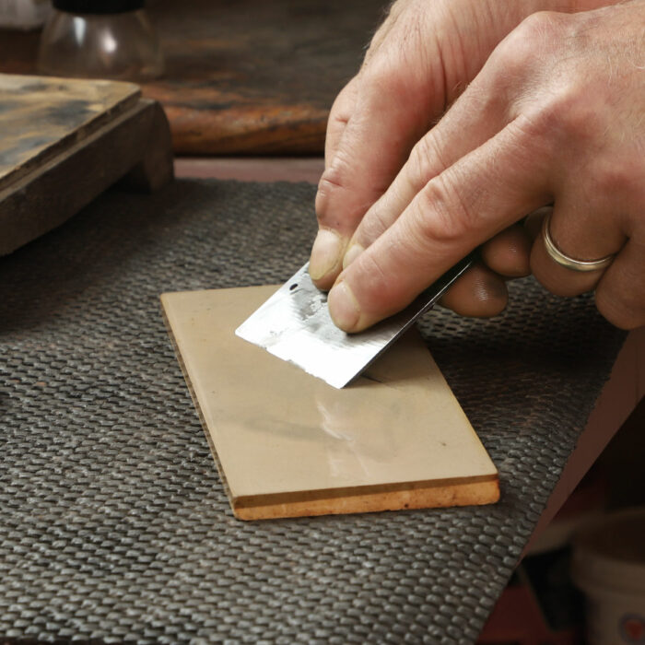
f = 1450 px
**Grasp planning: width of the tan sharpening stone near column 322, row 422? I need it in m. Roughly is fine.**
0.06 metres

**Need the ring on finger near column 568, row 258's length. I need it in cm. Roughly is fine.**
2 centimetres

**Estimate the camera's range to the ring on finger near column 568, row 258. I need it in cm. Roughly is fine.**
44 centimetres

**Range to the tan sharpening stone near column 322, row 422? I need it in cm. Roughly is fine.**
41 centimetres

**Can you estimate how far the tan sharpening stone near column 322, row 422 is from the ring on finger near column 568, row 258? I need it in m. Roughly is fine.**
0.09 metres

